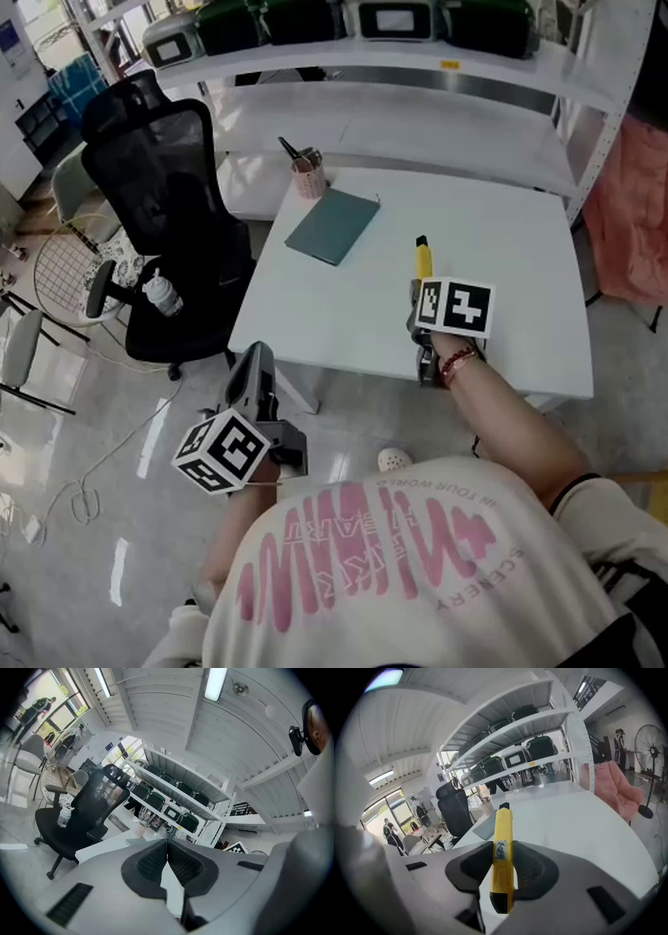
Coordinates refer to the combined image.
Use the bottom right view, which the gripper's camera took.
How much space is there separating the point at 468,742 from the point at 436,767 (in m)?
4.98

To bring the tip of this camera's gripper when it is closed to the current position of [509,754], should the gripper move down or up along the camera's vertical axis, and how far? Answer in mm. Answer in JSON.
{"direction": "up", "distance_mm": 670}

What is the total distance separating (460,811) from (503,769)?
80.0 cm

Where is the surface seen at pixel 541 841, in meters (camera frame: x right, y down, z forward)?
(0.148, 0.148, 0.273)

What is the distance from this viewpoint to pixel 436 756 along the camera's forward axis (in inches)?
153.53

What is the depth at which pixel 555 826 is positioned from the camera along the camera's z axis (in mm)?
305

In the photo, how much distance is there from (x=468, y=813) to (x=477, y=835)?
21.88 inches

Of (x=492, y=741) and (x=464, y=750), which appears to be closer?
(x=492, y=741)

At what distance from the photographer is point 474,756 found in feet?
4.22

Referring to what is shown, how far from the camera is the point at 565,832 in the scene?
0.26 meters

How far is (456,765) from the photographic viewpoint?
112.5cm

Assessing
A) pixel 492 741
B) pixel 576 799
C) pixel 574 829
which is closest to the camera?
pixel 574 829

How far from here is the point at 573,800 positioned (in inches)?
15.72

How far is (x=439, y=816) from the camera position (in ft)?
11.67

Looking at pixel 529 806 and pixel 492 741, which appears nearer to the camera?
pixel 529 806

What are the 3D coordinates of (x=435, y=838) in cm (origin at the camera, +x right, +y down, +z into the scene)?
(-90.6, 47.1, 82.8)

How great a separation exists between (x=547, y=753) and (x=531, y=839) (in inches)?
36.01

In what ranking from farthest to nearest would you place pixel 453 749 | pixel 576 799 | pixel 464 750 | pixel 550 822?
pixel 453 749 → pixel 464 750 → pixel 576 799 → pixel 550 822

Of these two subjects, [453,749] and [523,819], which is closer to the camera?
[523,819]

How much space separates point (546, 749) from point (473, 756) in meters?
1.13

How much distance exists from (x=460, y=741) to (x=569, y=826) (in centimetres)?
193.5

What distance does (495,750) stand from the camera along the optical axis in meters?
1.35

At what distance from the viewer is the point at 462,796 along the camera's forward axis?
2.881 feet

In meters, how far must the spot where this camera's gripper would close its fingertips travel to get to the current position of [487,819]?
0.45

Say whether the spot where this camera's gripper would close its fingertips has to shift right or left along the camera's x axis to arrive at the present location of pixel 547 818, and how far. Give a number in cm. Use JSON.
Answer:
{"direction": "right", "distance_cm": 23.5}

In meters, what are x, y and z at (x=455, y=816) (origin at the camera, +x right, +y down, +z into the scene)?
(-0.613, 0.177, 0.945)

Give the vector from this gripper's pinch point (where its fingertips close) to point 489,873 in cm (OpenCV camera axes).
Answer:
(-4.1, 18.9, 11.0)
